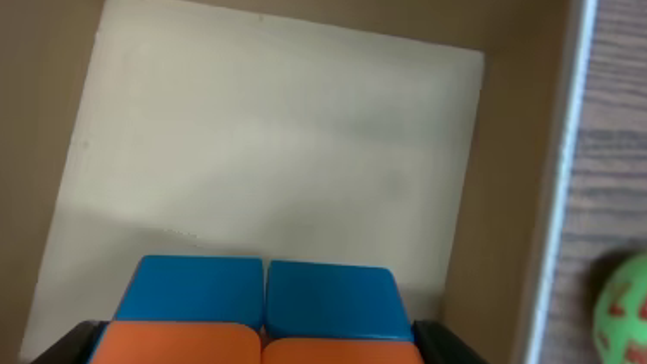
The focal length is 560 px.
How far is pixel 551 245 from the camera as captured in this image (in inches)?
5.93

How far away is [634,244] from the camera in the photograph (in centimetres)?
25.4

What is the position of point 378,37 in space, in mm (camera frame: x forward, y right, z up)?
(257, 24, 66)

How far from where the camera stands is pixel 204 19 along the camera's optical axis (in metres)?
0.26

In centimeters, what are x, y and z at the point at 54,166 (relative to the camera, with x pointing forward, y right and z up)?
(24.0, -12.1, 0.7)

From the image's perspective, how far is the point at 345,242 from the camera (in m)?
0.25

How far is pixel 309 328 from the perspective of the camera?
85mm

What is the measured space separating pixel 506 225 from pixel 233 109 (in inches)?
5.13

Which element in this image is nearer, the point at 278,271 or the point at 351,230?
the point at 278,271

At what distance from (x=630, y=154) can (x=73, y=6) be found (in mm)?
247

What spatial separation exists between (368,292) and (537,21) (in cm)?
13.7

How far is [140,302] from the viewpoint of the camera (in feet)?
0.28

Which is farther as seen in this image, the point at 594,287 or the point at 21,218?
the point at 594,287

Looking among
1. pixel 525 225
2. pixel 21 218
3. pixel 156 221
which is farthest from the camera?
pixel 156 221

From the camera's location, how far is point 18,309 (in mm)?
236

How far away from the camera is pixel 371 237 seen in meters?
0.25

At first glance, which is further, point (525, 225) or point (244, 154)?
point (244, 154)

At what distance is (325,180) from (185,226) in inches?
2.63

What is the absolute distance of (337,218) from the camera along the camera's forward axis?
0.25 meters

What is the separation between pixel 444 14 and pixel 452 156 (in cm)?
6.6

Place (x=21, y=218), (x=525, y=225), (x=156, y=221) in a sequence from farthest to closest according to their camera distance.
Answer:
(x=156, y=221)
(x=21, y=218)
(x=525, y=225)

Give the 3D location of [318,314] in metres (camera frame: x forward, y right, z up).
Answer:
(0.088, -0.001, -0.020)

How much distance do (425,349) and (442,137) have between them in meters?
0.18
